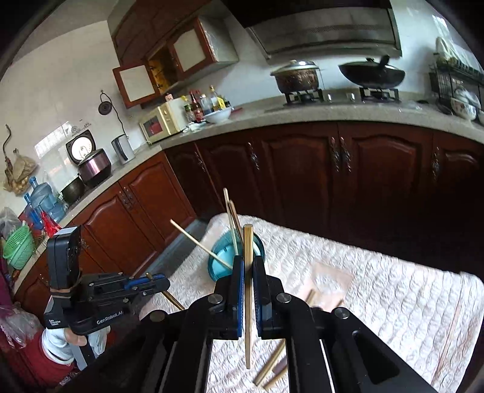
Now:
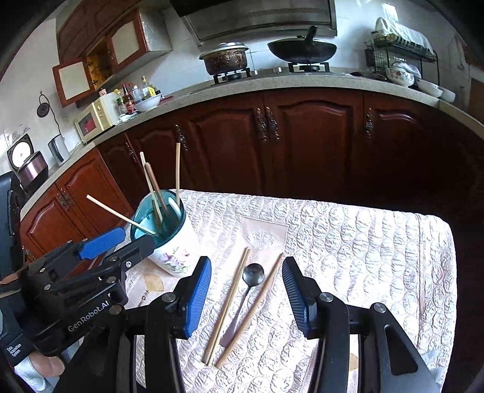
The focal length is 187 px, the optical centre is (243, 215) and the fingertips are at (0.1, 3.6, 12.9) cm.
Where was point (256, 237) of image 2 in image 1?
[323, 281]
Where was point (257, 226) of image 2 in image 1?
[326, 271]
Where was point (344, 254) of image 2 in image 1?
[393, 309]
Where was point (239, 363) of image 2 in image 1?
[284, 388]
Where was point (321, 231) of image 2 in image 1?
[379, 285]
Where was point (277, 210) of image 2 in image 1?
[346, 260]
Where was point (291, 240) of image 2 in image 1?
[352, 289]
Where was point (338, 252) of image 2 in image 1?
[389, 306]
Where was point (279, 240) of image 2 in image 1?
[342, 287]
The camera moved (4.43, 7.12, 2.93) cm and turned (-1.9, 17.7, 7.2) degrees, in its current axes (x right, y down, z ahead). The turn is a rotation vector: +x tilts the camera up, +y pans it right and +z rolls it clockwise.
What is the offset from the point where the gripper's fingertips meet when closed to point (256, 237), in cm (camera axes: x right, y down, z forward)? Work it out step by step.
In image 1: (323, 281)
Lens distortion: too large to triangulate
Estimated depth ≈ 37.6 cm
Right of the camera = (x - centre x) * depth / focal length = (256 - 243) * 37.6 / 187 = 2.6 cm
Down from the camera = (y - centre y) * depth / focal length = (237 - 215) * 37.6 / 187 = 4.4 cm
From the fingertips = (right, down, depth) - fingertips = (2.6, 4.4, 37.6) - (0.1, 3.6, 12.9) = (2.5, 0.8, 24.7) cm
Between the fingers? no
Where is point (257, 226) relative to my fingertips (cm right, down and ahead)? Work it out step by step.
In image 1: (326, 271)
Lens distortion: too large to triangulate
Estimated depth ≈ 38.0 cm
Right of the camera = (x - centre x) * depth / focal length = (257 - 243) * 38.0 / 187 = 2.8 cm
Down from the camera = (y - centre y) * depth / focal length = (226 - 215) * 38.0 / 187 = 2.2 cm
From the fingertips = (right, down, depth) - fingertips = (2.8, 2.2, 38.0) - (0.1, 3.6, 12.9) = (2.7, -1.4, 25.1) cm
Between the fingers? no
